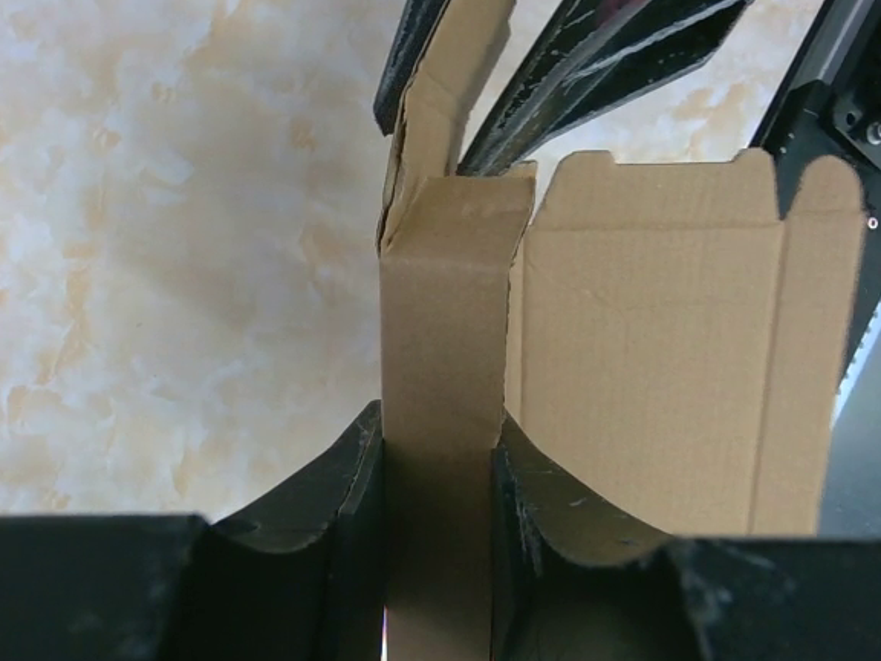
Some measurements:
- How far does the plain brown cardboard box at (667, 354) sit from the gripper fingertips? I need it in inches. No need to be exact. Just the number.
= 3
